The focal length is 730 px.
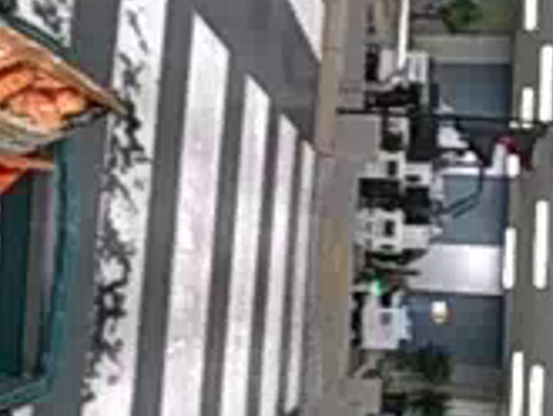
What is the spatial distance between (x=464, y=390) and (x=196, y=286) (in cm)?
1160.6

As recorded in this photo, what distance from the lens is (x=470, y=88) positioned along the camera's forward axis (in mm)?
14497

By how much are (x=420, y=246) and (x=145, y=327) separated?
24.404ft

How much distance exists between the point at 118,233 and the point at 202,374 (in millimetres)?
1303

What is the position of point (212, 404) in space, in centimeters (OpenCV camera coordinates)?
(-33.6, 103.6, 383.0)

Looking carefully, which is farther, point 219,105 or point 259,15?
point 259,15

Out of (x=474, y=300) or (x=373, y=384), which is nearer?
(x=373, y=384)

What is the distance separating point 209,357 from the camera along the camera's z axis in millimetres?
3747

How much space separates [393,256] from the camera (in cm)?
1025.4

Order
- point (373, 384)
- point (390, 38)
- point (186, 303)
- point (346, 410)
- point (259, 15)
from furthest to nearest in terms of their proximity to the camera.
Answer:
point (390, 38) → point (373, 384) → point (346, 410) → point (259, 15) → point (186, 303)

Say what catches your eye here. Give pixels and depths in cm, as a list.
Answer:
- crate (48, 266): 41.7 cm

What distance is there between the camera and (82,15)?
2.282 m

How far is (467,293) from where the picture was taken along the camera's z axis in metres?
14.345

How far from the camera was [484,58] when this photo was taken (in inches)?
573.32

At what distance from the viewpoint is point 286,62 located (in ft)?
17.029

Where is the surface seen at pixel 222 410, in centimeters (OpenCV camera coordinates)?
(-29.7, 112.6, 402.6)

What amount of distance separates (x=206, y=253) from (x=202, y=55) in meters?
0.963

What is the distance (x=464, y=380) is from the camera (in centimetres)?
1397.2
